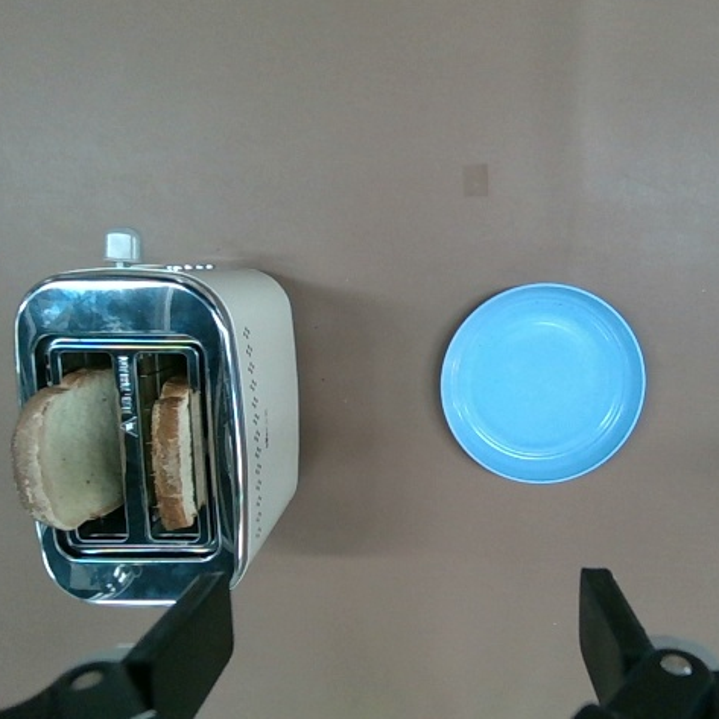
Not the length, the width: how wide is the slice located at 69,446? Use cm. 7.5 centimetres
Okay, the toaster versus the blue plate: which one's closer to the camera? the toaster
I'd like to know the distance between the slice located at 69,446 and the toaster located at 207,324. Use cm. 12.2 centimetres
